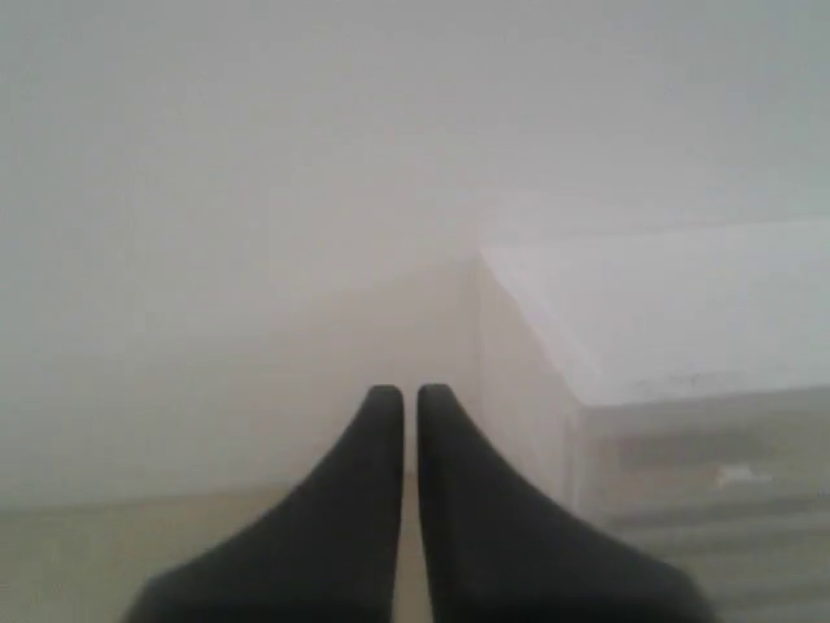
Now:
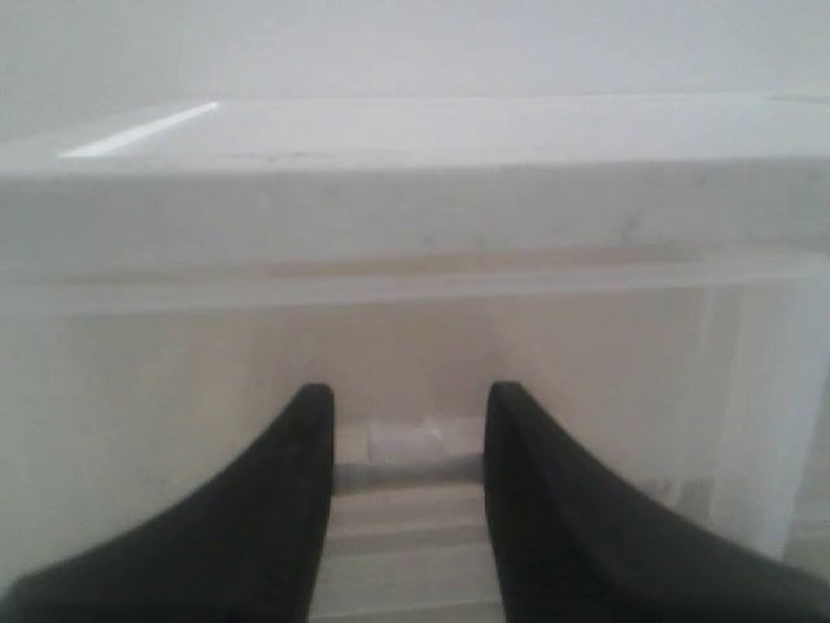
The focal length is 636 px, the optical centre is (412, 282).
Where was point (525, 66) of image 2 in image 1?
[693, 220]
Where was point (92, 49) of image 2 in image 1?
[436, 227]
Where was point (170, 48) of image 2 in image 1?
[480, 224]
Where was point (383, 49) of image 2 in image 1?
[605, 217]
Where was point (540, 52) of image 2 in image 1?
[703, 212]
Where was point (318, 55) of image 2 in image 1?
[565, 222]
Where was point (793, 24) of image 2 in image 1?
out of view
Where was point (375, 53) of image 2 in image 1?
[599, 219]
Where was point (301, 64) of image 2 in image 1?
[554, 227]
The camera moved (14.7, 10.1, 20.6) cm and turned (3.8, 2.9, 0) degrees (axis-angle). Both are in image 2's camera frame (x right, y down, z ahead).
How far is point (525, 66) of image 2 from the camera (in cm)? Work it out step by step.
Same point in image 1: (693, 220)
Lens distortion: small
With the camera's turn undone = (693, 220) rotated by (-3.8, -2.9, 0) degrees = (654, 263)
Shift in y = 263 - 66 = 197 px
Pixels from centre = 263 - 282 = -19 px
Depth = (focal length × move down - pixels from centre × move ahead) / shift = (636 × 10.1 - (-19) × 20.6) / 197 = (6423.6 - (-391.4)) / 197 = 6815 / 197 = 34.6 cm
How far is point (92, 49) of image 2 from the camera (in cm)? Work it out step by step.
Same point in image 1: (436, 227)
Lens distortion: small
With the camera's turn undone = (436, 227) rotated by (-3.8, -2.9, 0) degrees = (404, 269)
Shift in x = 404 - 92 = 312 px
Pixels from centre = 404 - 412 = -8 px
Depth = (focal length × move right - pixels from centre × move ahead) / shift = (636 × 14.7 - (-8) × 20.6) / 312 = (9349.2 - (-164.8)) / 312 = 9514 / 312 = 30.5 cm
